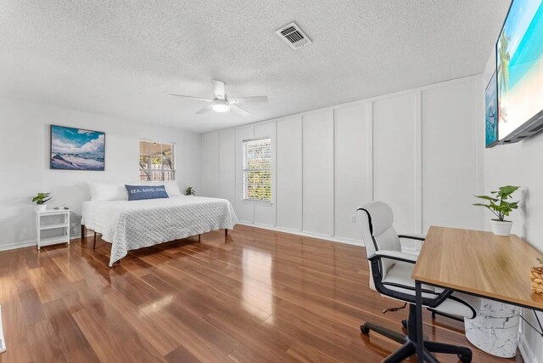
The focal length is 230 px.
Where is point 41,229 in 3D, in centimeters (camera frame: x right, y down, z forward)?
(-382, 79, 376)

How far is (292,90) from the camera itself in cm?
346

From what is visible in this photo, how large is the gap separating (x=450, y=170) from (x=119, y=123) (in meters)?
6.22

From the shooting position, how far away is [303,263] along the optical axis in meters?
3.08

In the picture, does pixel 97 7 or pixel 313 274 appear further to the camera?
pixel 313 274

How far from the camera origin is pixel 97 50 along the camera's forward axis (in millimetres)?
2336

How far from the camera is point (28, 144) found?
393 centimetres

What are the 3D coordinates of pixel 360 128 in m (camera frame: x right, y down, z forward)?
(1.54, -0.91, 3.93)

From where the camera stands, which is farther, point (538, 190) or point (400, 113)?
point (400, 113)

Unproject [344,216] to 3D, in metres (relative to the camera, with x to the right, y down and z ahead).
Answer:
(1.32, 0.63, 4.12)

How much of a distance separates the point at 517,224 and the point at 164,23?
3.25 meters

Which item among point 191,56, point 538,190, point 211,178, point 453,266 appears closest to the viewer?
point 453,266

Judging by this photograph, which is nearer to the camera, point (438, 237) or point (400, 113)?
point (438, 237)

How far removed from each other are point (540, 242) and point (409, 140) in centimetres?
245

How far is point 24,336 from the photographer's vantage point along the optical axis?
1.66 metres

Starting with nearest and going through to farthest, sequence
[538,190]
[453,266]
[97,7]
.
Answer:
[453,266] < [538,190] < [97,7]

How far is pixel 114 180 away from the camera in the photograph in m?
4.93

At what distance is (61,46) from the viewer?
89.0 inches

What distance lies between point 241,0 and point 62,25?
5.30ft

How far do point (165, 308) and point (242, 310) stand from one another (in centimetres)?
69

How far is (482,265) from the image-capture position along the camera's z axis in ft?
3.61

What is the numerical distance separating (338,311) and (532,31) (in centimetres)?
220

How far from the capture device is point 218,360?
145 centimetres
